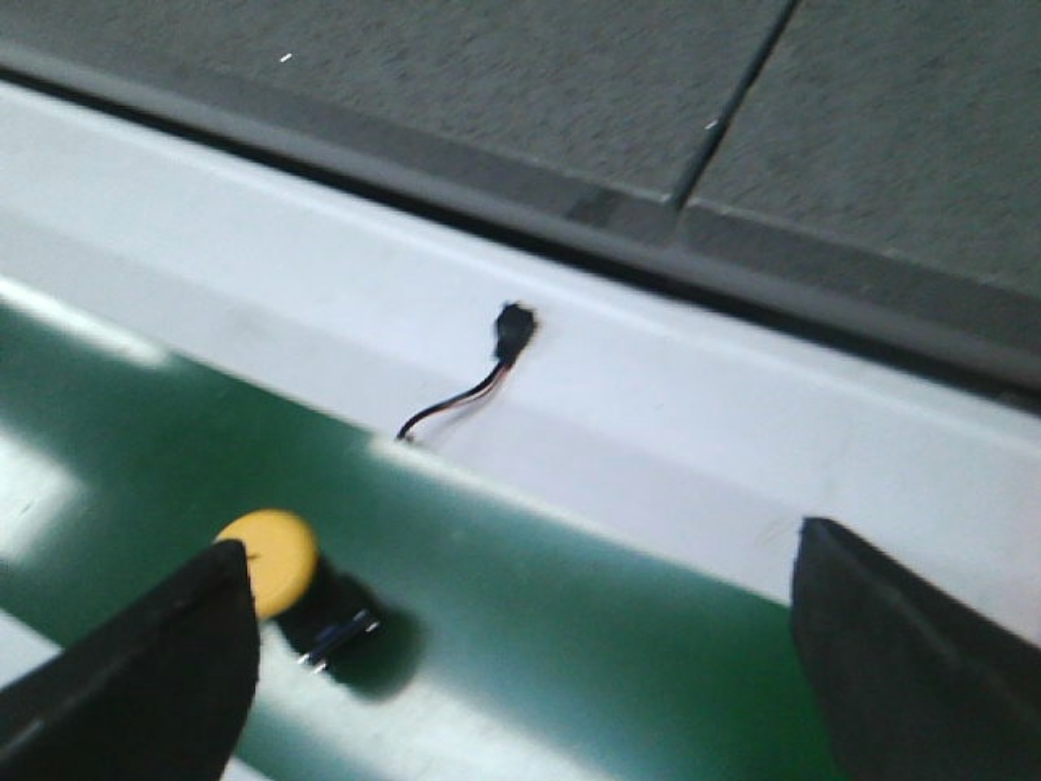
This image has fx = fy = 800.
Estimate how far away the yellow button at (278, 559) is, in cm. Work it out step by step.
Actual size ≈ 3.6 cm
Edge pixels: (251, 512), (300, 598)
Size in the image = √((300 − 251)² + (598 − 512)²) = 99 px
Distance from the camera = focal length × actual size / size in the image = 800 × 3.6 / 99 = 29.1 cm
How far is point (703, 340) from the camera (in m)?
0.459
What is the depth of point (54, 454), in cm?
38.8
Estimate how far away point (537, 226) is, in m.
0.493
